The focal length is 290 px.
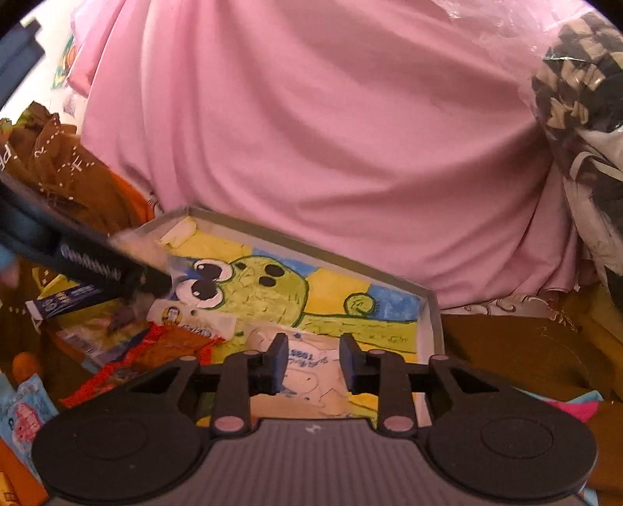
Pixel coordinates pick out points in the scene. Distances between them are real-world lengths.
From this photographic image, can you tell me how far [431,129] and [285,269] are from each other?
26.9 centimetres

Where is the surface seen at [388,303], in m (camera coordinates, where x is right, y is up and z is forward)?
(0.086, -0.038, 0.331)

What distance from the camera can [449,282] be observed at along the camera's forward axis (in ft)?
1.14

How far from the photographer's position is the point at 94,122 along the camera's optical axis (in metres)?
0.33

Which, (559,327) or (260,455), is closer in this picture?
(260,455)

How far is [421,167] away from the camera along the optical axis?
1.060 feet

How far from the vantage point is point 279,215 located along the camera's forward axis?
14.18 inches

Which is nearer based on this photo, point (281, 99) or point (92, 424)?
point (92, 424)

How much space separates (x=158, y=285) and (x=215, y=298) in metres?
0.14

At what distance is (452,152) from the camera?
1.052ft

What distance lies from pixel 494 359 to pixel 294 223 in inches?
10.87

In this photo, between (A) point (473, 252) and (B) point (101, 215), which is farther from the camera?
(A) point (473, 252)

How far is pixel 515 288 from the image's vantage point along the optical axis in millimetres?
335

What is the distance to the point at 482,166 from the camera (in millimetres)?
320

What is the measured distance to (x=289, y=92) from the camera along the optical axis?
0.33m

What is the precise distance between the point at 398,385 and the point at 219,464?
0.05 m

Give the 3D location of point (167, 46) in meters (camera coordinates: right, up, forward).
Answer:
(-0.221, 0.334, 0.291)
